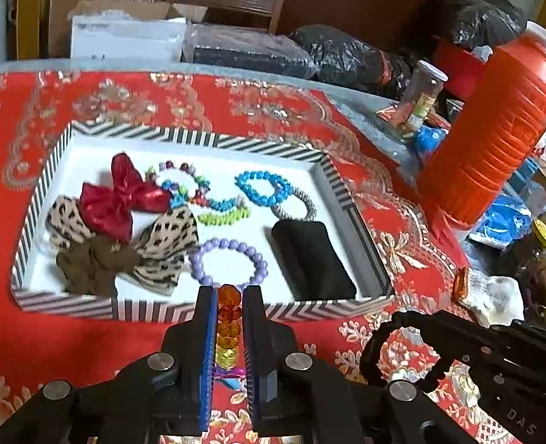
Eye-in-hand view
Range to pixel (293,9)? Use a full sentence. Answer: The camera depth at pixel (293,9) is 108.8 cm.
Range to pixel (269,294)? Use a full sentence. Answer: The camera depth at pixel (269,294) is 30.3 cm.
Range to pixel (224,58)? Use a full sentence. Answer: The camera depth at pixel (224,58) is 69.2 cm.
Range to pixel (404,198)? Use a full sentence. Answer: The camera depth at pixel (404,198) is 50.5 cm.
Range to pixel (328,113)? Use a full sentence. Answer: The camera depth at pixel (328,113) is 64.9 cm.
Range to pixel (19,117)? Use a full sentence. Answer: The camera depth at pixel (19,117) is 35.7 cm.
